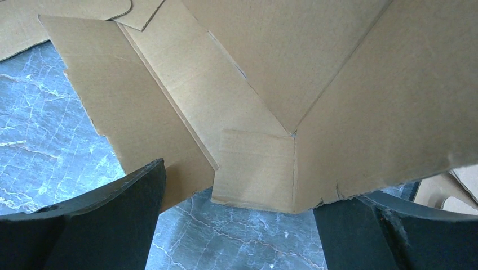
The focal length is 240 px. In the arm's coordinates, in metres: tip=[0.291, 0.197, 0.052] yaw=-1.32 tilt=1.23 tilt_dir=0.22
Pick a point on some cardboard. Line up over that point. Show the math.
Cardboard: pixel (23, 34)
Where the gripper would land: (231, 171)
Offset right in the picture ≈ -0.179 m
Offset up in the picture ≈ 0.118 m
Picture right, in the arm's axes = (cos(yaw), sin(yaw)) = (cos(-1.32), sin(-1.32)) = (0.248, -0.969)
Picture up, in the arm's axes = (-sin(yaw), cos(yaw)) = (0.969, 0.248)
Move = offset right * picture right + offset up * picture up = -0.179 * (0.248, -0.969) + 0.118 * (0.969, 0.248) = (0.070, 0.203) m
New position = tip + move = (0.291, 0.197) + (0.070, 0.203) = (0.361, 0.400) m
Distance to move = sqrt(0.070^2 + 0.203^2) = 0.215 m
Lined up already (within 0.02 m)? 0.215 >= 0.02, so no
